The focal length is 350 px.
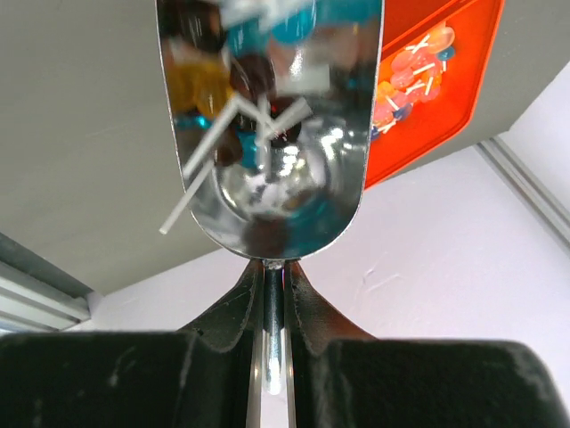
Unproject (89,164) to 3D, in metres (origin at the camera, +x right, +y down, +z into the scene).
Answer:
(-0.149, -0.040, 0.264)

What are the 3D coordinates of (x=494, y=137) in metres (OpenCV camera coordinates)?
(0.385, -0.145, 0.635)

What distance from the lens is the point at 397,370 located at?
3.1 centimetres

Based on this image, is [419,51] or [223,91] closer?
[223,91]

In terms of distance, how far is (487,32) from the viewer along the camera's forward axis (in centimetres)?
25.4

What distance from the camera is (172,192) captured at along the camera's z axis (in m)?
0.340

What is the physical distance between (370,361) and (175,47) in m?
0.095

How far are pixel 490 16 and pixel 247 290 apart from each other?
10.33 inches

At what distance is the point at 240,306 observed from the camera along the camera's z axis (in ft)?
0.298

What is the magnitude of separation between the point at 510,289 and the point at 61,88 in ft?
1.977

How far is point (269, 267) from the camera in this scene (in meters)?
0.122

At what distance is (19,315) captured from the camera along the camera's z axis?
1.294ft

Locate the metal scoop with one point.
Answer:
(267, 214)

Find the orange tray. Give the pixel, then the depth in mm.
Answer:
(445, 116), 378 mm

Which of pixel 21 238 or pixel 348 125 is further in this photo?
pixel 21 238

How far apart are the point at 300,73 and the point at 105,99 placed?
176 mm

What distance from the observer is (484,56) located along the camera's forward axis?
27.6cm

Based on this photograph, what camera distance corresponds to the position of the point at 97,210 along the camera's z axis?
1.027 feet

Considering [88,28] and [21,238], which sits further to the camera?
[21,238]
